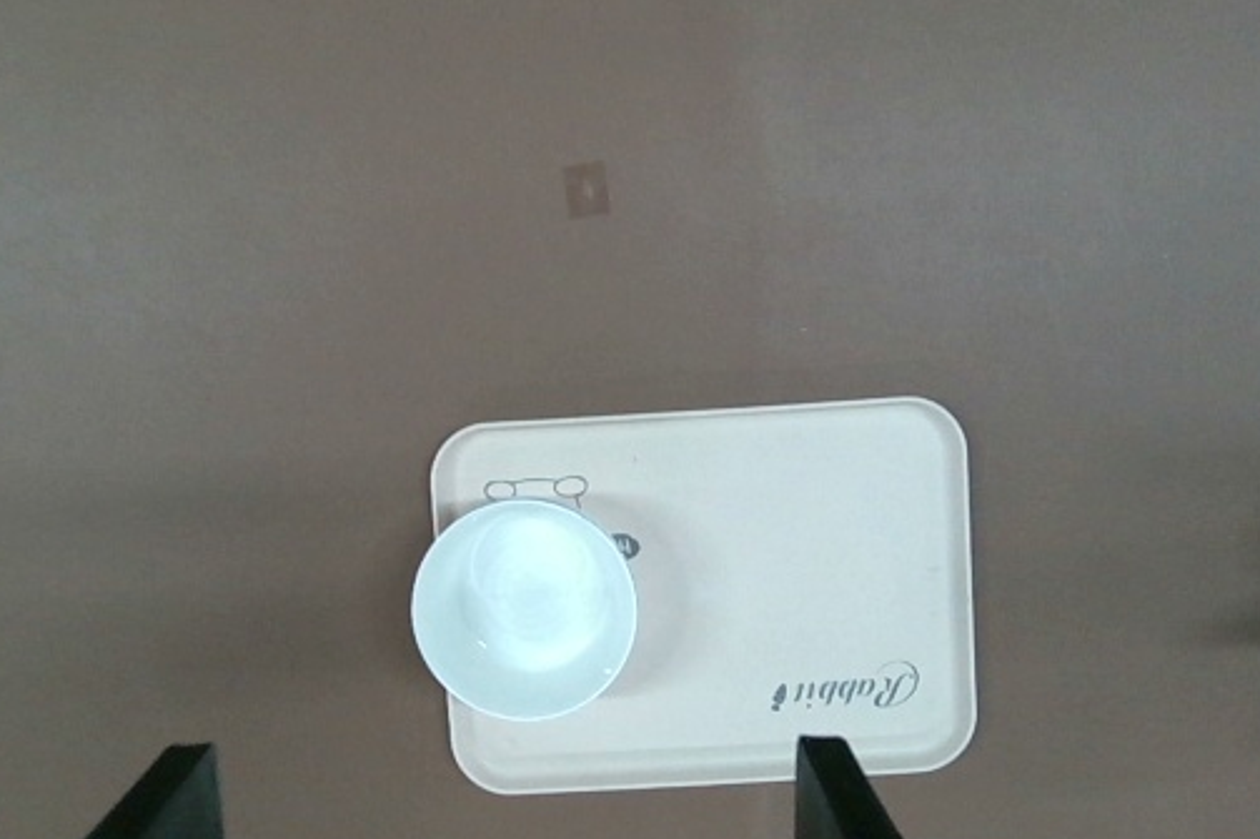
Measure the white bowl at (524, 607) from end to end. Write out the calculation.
Physical span ≈ 11.9 cm
Opposite edges: (412, 609), (635, 609)
Apparent span = 635 - 412 = 223 px
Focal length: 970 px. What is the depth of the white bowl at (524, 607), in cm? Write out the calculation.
Distance from the camera = focal length * physical span / apparent span = 970 * 11.9 / 223 = 51.8 cm
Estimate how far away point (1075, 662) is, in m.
0.565
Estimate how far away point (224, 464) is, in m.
0.571
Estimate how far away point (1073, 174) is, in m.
0.546
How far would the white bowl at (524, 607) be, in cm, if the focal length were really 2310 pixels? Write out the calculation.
Distance from the camera = focal length * physical span / apparent span = 2310 * 11.9 / 223 = 123.3 cm
